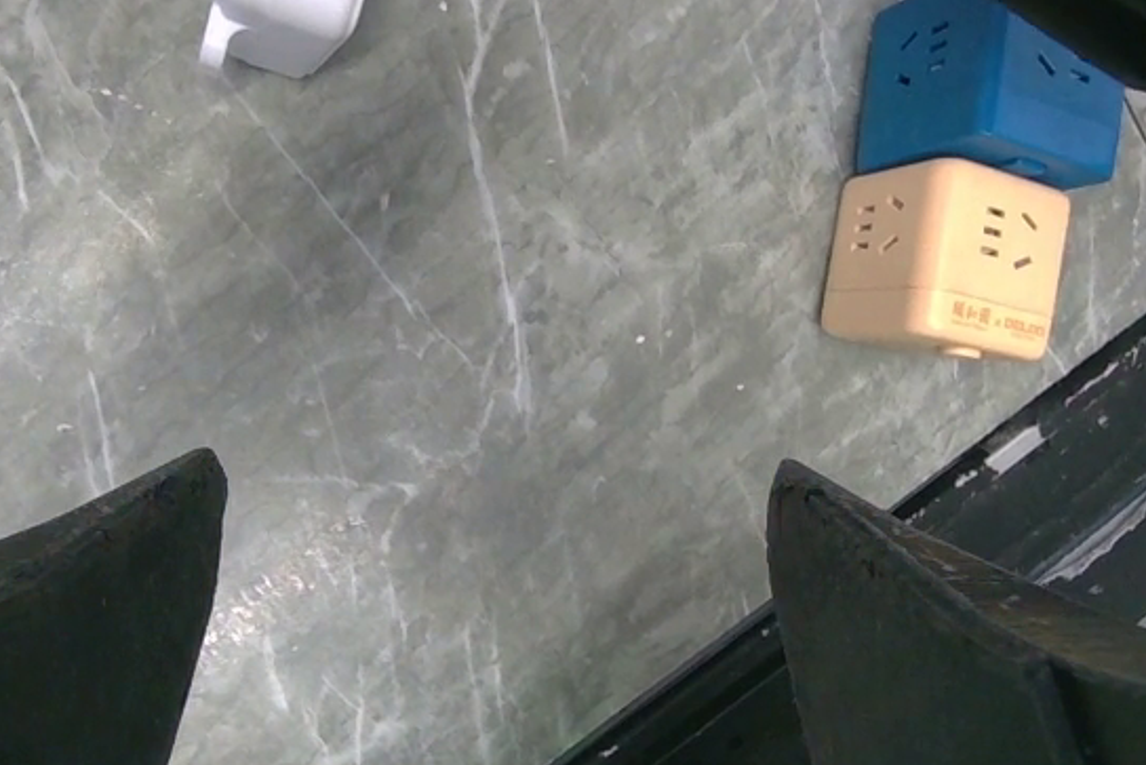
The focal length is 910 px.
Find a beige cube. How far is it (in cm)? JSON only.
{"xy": [953, 230], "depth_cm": 27.7}
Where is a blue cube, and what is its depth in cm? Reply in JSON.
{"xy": [984, 93], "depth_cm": 27.1}
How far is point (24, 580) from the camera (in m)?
0.09
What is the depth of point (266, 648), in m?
0.29
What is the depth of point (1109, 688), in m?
0.06
